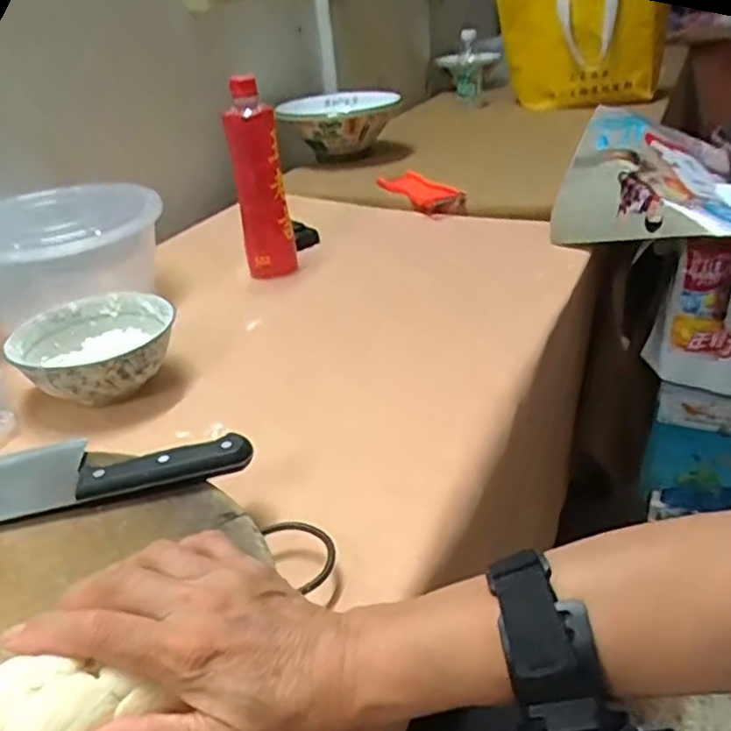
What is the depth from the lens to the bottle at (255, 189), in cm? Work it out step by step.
Opposite edges: (241, 75), (275, 277)
Physical size across the view ≈ 24.6 cm
Size in the image = √((275 − 241)² + (277 − 75)²) = 205 px
Focal length ≈ 700 px
Depth = focal length × physical size / size in the image = 700 × 24.6 / 205 = 84.0 cm
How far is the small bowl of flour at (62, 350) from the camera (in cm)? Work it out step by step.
Opposite edges: (3, 353), (174, 320)
Physical size across the view ≈ 16.4 cm
Size in the image = √((174 − 3)² + (353 − 320)²) = 174 px
Depth = focal length × physical size / size in the image = 700 × 16.4 / 174 = 66.0 cm
